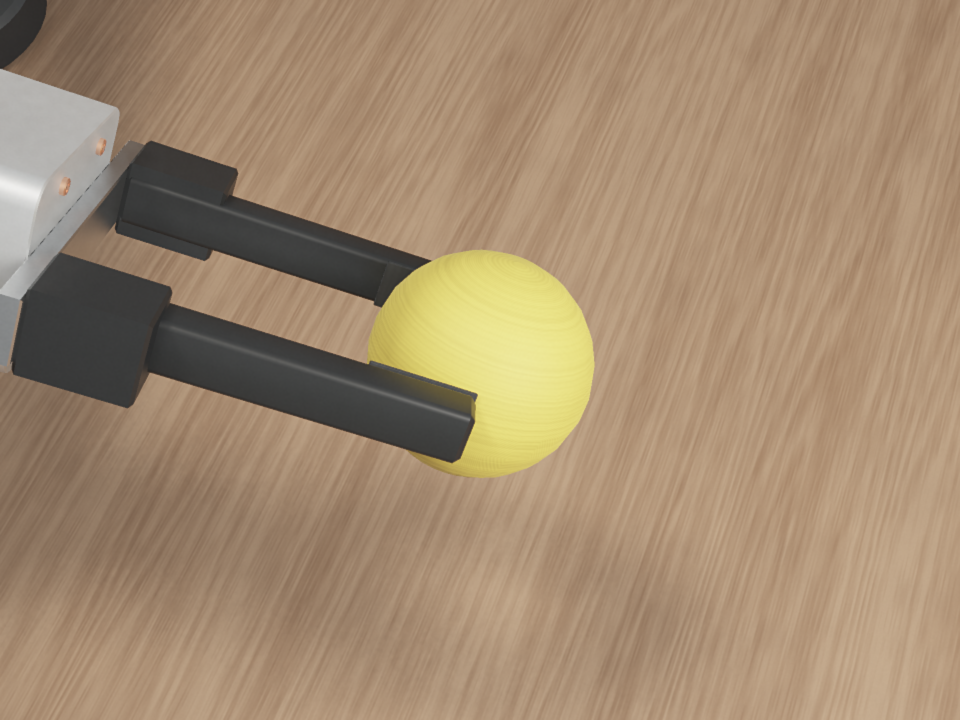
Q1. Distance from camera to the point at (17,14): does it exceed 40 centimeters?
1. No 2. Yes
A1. 2

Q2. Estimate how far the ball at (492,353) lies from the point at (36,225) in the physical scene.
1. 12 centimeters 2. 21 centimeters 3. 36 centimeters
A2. 1

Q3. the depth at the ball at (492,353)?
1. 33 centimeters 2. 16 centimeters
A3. 1

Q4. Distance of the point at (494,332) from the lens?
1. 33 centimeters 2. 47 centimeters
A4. 1

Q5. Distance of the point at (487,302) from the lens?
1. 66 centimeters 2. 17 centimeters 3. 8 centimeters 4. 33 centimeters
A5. 4

